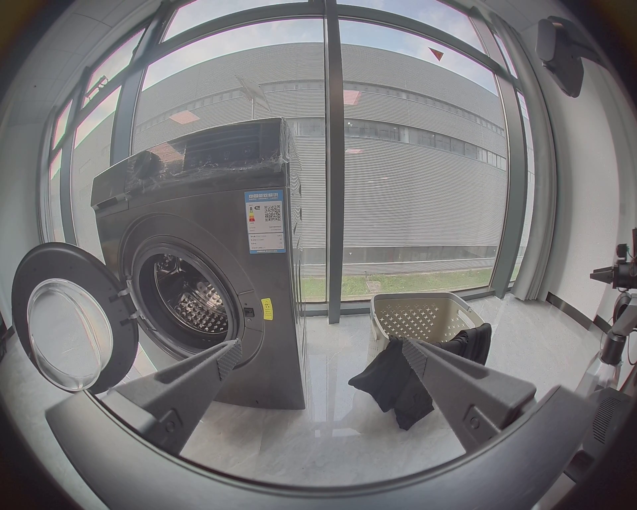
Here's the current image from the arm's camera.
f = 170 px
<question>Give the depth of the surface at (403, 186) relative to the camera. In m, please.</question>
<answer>0.899 meters</answer>
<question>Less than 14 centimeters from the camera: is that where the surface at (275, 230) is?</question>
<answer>Nope</answer>
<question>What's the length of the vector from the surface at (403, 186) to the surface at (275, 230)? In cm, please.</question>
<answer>90.3 centimeters</answer>
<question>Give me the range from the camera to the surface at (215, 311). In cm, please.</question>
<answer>56.3 centimeters</answer>
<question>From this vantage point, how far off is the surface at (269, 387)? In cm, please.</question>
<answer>43.6 centimeters</answer>
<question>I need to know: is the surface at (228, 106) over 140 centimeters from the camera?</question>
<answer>Nope</answer>
